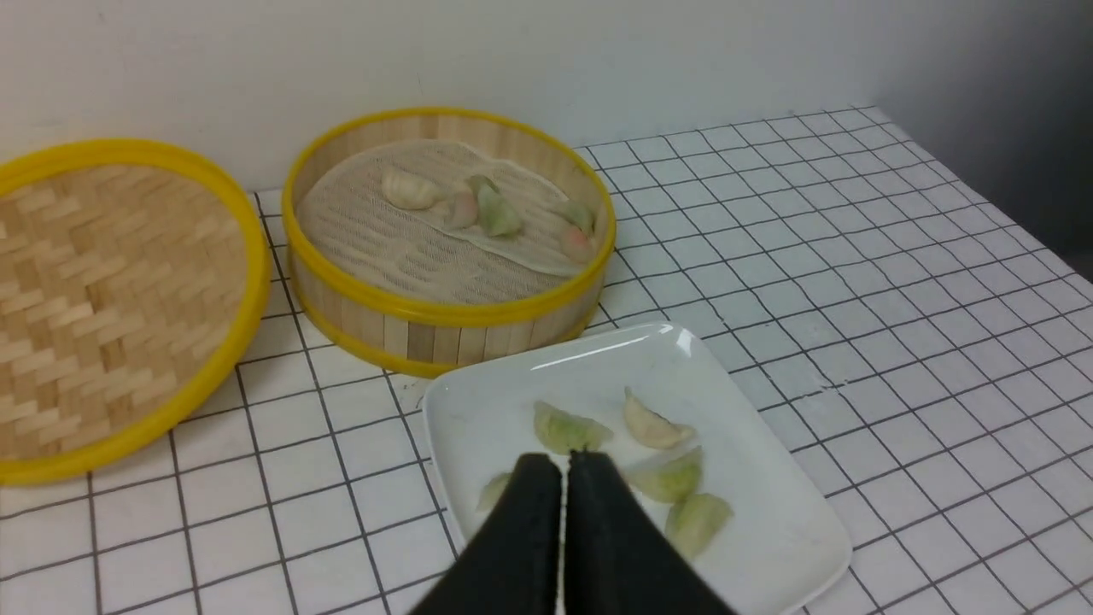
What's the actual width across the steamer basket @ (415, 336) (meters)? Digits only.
0.258
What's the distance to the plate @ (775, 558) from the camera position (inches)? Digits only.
19.6
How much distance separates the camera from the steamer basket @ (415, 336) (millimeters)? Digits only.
532
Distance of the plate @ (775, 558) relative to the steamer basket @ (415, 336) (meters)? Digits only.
0.279
